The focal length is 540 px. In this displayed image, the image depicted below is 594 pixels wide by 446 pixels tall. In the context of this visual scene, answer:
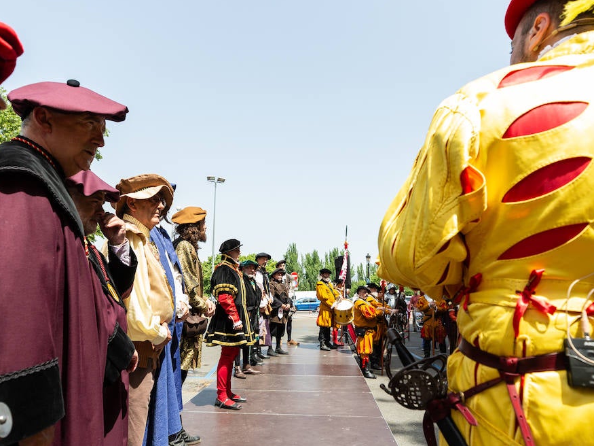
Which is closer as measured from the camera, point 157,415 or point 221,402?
point 157,415

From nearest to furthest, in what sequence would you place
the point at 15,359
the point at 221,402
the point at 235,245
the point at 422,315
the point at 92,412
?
the point at 15,359 < the point at 92,412 < the point at 221,402 < the point at 235,245 < the point at 422,315

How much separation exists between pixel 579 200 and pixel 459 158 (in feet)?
1.07

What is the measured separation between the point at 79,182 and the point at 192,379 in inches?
241

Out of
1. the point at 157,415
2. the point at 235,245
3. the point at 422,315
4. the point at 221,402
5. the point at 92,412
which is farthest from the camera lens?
the point at 422,315

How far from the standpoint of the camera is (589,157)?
1422 mm

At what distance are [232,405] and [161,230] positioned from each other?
115 inches

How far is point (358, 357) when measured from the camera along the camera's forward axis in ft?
32.9

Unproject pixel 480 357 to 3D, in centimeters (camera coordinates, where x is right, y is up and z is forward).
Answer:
(52, -38, 152)

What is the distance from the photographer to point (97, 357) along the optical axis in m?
1.84

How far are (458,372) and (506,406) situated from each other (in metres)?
0.20

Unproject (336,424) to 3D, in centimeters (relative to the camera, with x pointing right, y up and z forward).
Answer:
(41, -212, 558)

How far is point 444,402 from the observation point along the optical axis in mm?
1623

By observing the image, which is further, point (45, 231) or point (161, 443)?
point (161, 443)

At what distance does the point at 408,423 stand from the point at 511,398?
4597mm

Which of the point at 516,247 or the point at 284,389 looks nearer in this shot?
the point at 516,247

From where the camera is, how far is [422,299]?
1126 centimetres

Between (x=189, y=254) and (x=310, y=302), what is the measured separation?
116 ft

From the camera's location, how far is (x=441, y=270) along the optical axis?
5.27ft

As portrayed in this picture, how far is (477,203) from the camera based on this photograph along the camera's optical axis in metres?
1.48

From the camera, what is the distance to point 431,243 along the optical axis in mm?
1519

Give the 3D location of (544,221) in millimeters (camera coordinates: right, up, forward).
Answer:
(660, 3, 1448)

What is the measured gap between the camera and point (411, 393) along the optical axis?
1794mm
